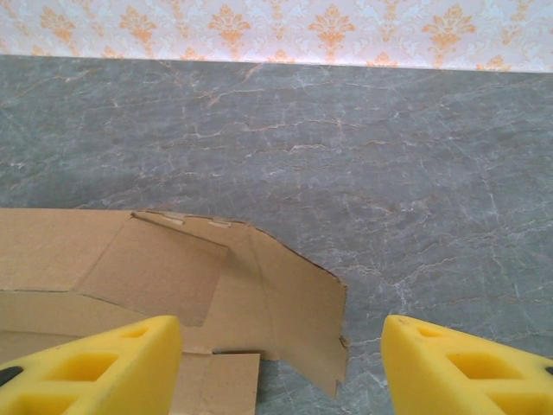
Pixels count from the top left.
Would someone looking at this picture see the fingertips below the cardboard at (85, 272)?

Yes.

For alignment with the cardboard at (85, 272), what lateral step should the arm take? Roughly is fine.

Left by 8cm.

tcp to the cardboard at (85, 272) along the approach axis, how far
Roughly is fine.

4cm.

